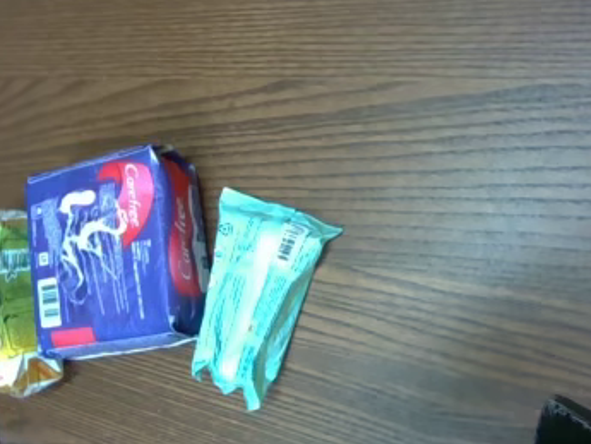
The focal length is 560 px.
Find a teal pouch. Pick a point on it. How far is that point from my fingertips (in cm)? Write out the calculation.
Where the fingertips would meet: at (260, 426), depth ≈ 9.5 cm
Teal pouch: at (273, 239), depth ≈ 35.4 cm
Forward = object depth - fingertip depth = 35.4 - 9.5 = 25.9 cm
Right of the fingertips ≈ 0.7 cm
Down from the fingertips ≈ -2.4 cm
Total distance = sqrt(forward^2 + right^2 + down^2) = sqrt(25.9^2 + 0.7^2 + (-2.4)^2) = 26.0 cm
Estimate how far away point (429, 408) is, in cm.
33.0
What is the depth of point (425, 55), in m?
0.347
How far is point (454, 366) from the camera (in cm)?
32.6
